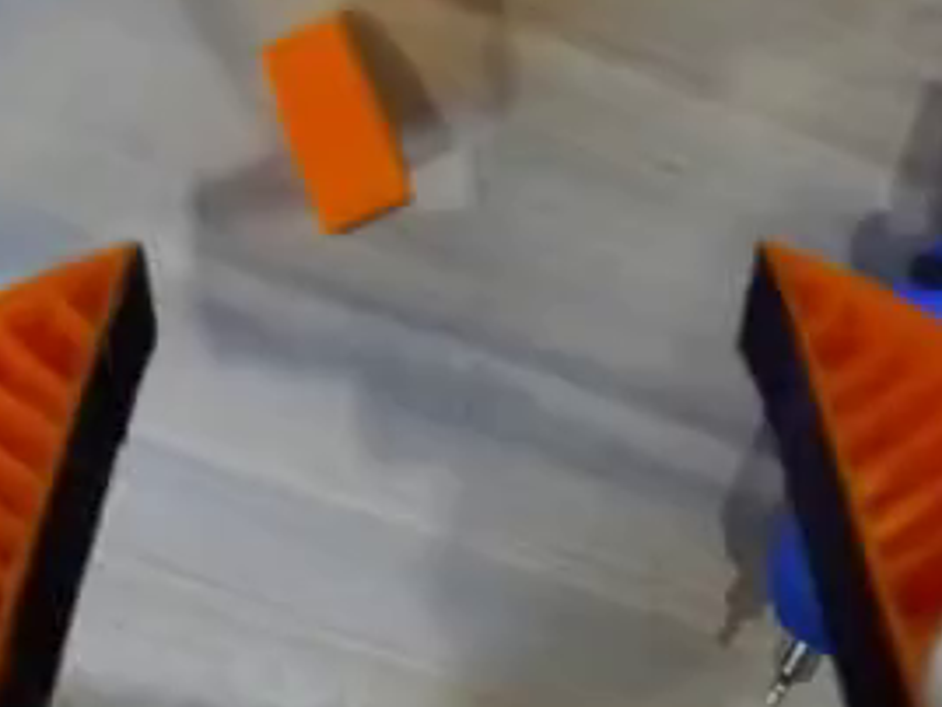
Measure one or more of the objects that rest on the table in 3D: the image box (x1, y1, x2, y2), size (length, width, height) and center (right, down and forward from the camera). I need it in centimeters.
1. orange rectangular block: [263, 14, 410, 234]; [3.8, 2.2, 9.1]; [-3.2, -5.7, 29.3] cm

